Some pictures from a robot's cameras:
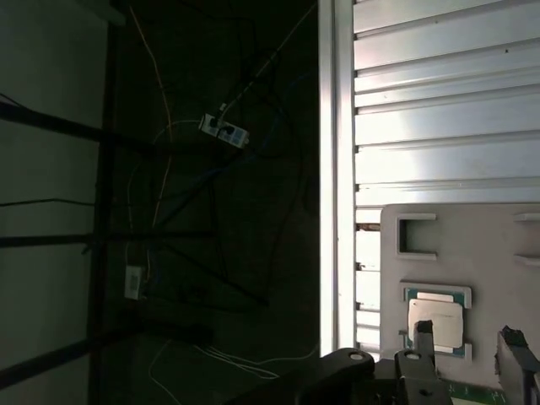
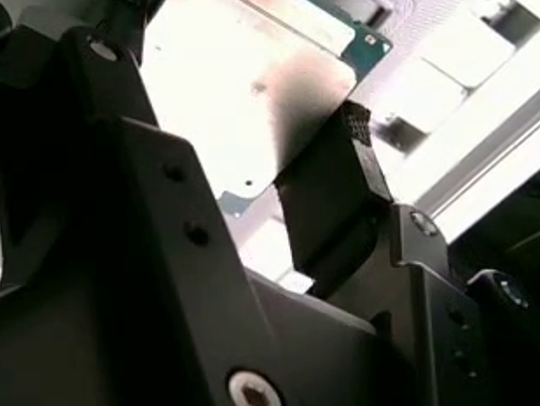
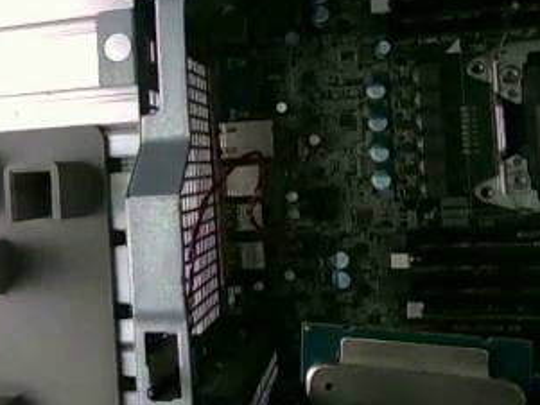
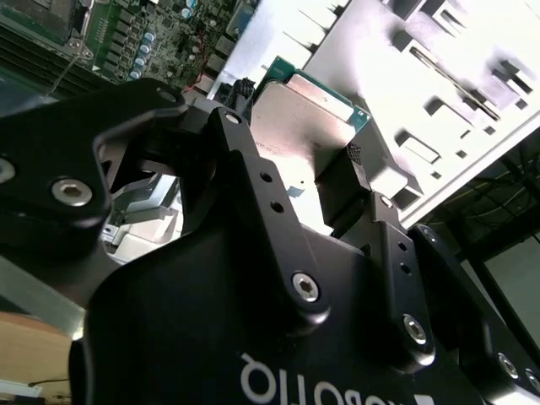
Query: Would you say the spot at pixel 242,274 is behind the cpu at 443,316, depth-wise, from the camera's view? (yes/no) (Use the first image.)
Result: yes
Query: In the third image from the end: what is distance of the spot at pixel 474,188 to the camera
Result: 21.6 cm
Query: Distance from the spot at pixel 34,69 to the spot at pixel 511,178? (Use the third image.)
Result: 22.2 cm
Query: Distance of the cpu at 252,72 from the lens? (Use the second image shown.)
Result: 15.0 cm
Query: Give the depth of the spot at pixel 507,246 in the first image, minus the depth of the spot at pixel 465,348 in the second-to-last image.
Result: 7.8 cm
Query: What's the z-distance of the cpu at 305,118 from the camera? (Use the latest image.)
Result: 14.5 cm
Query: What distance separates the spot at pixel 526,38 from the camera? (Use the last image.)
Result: 32.4 cm
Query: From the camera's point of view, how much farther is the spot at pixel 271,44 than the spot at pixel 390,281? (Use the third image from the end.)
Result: 3.0 cm
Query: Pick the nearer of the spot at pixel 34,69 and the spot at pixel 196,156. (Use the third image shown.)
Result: the spot at pixel 196,156
